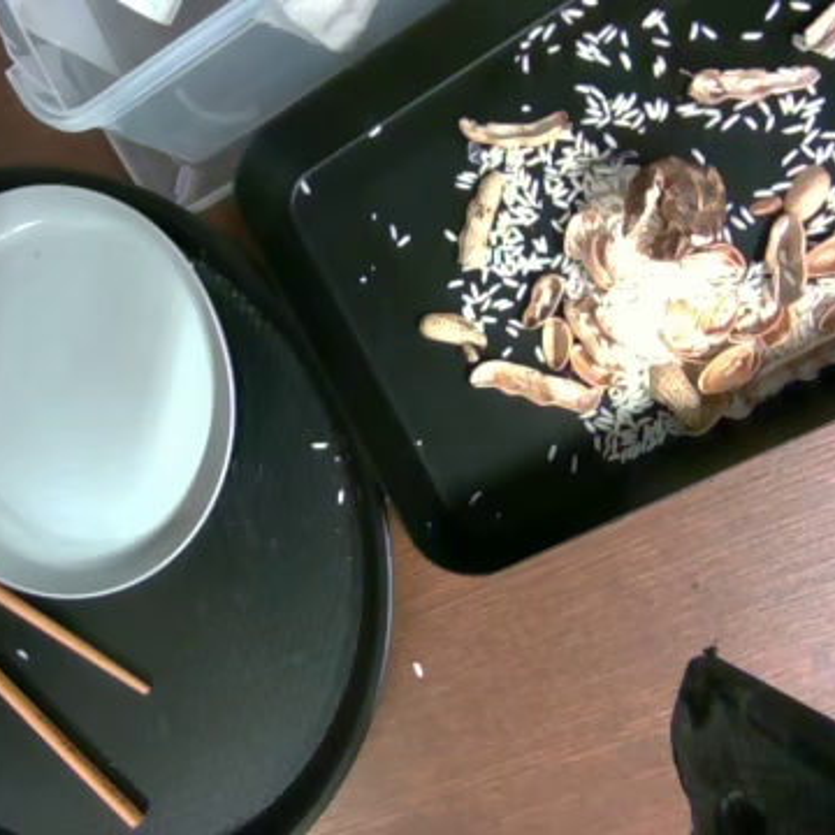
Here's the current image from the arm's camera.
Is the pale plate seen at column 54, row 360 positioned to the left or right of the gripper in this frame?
Left, I think.
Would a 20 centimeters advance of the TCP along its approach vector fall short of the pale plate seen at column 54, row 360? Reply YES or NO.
YES
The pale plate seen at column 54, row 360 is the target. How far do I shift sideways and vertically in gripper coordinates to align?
Move 12.6 centimeters to the left and 5.5 centimeters down.
